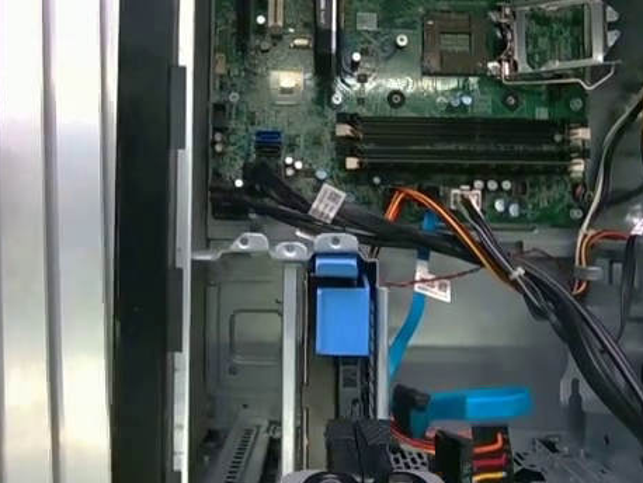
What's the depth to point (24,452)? Point (24,452) is at a depth of 37.9 centimetres.
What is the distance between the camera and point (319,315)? The picture puts point (319,315) at a depth of 21.9 centimetres.
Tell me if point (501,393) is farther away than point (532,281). Nope
